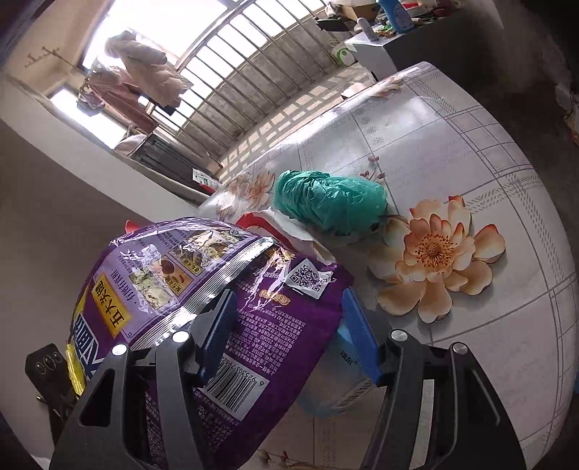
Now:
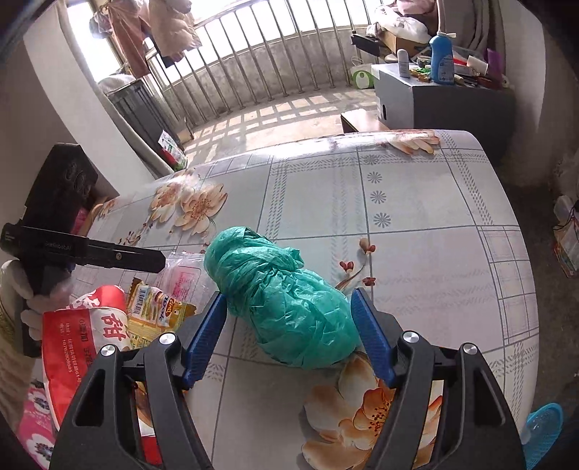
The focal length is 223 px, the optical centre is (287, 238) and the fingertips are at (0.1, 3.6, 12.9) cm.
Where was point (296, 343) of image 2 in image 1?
[339, 208]
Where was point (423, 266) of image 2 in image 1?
[413, 154]
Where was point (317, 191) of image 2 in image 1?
[333, 144]
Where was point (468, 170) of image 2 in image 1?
[428, 87]
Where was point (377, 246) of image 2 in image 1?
[380, 156]
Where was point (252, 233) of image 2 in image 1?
[294, 171]
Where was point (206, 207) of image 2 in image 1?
[263, 187]
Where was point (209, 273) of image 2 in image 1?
[278, 206]
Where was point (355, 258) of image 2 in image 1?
[368, 168]
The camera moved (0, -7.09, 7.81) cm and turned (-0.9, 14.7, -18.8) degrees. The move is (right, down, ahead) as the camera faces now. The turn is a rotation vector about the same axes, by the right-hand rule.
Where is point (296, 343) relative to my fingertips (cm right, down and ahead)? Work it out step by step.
In image 1: (339, 208)
Lens distortion: too large to triangulate
Depth by eye ≈ 10.1 cm
Right of the camera ≈ 0.4 cm
Down from the camera ≈ 5.2 cm
Offset = (right, down, depth) - fingertips = (0.4, 5.2, 10.1) - (0.1, 3.6, 12.9) = (0.3, 1.6, -2.8) cm
Would the fingertips close on that exact spot? maybe
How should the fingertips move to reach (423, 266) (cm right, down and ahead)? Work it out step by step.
In image 1: (413, 154)
Lens distortion: too large to triangulate
Depth by eye ≈ 13.6 cm
Right of the camera ≈ 9.6 cm
Down from the camera ≈ 2.0 cm
Offset = (right, down, depth) - fingertips = (9.6, 2.0, 13.6) - (0.1, 3.6, 12.9) = (9.5, -1.6, 0.7) cm
Would the fingertips close on that exact spot? no
